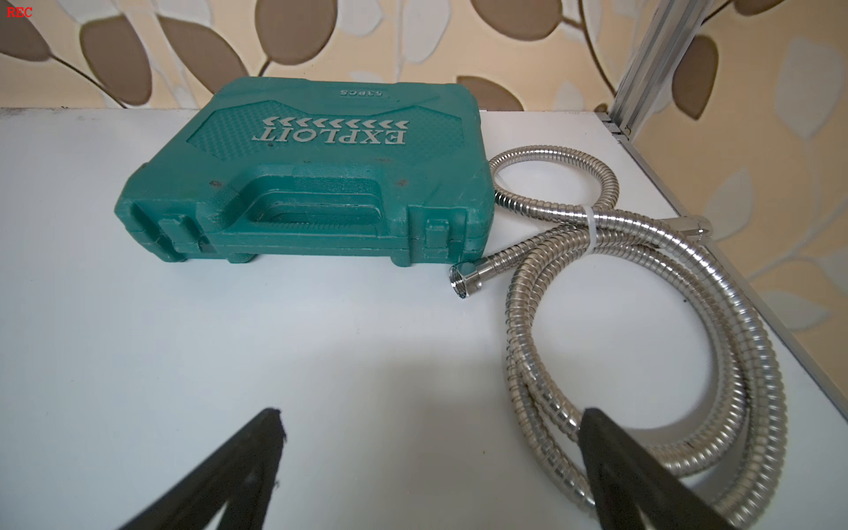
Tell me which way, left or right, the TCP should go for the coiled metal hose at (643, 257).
right

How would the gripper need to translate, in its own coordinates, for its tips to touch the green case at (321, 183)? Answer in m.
left: 0.079 meters; up: 0.039 meters; forward: 0.155 meters

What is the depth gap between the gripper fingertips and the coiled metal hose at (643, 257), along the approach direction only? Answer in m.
0.149 meters

